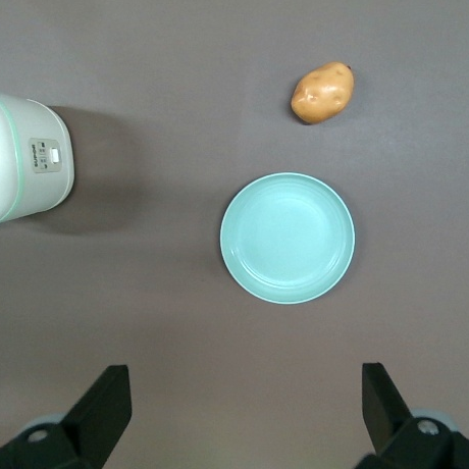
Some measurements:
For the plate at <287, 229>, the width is 19.7 cm.
